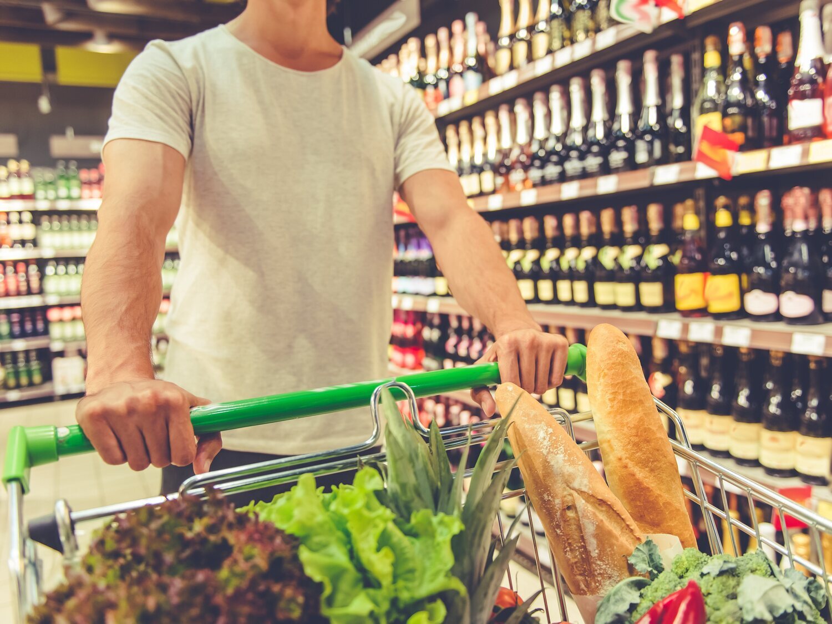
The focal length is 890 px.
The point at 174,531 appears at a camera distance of seventy-seven centimetres.
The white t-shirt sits one hundred forty centimetres from the camera.
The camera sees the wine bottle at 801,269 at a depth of one hundred ninety-eight centimetres.
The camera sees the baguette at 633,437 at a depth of one hundred three centimetres.
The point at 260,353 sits one hundred forty-one centimetres from the camera.
